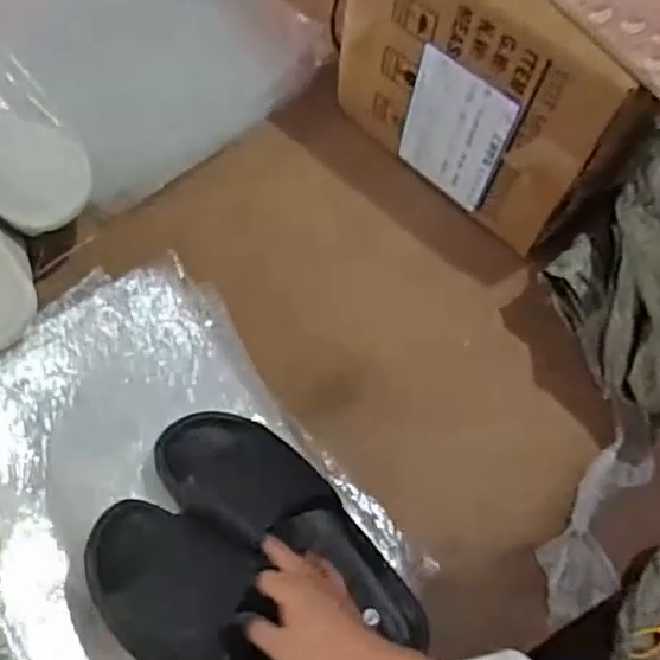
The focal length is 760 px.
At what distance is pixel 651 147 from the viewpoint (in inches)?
27.39

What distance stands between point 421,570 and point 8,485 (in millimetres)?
375

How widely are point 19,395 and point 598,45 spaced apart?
0.549 metres

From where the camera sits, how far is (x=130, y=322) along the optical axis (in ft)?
2.296

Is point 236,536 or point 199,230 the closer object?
point 236,536

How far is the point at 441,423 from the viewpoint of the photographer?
73.3 centimetres

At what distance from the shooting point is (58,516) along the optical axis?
62.7 centimetres

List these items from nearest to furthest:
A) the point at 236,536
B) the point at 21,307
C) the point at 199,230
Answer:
the point at 236,536, the point at 21,307, the point at 199,230

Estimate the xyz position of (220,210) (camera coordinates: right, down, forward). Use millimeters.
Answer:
(-119, -120, 799)

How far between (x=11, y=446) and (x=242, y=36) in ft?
1.732

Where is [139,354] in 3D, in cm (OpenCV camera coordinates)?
(-18.0, 2.5, 69.1)

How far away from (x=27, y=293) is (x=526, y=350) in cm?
47.8

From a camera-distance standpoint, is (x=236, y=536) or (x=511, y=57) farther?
(x=511, y=57)

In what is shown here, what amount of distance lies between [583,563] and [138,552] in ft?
1.308

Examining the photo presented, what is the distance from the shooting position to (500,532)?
27.97 inches

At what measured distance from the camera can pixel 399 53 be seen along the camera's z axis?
767mm

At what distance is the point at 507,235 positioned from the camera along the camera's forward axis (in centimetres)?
82.8

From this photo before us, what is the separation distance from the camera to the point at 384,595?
62.0 centimetres

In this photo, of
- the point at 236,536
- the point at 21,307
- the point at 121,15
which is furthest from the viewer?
the point at 121,15

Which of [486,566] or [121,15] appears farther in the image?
[121,15]

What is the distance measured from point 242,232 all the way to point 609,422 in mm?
396

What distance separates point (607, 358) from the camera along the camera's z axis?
2.456 ft

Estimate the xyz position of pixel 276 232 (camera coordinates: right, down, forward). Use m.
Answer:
(-0.060, -0.094, 0.789)
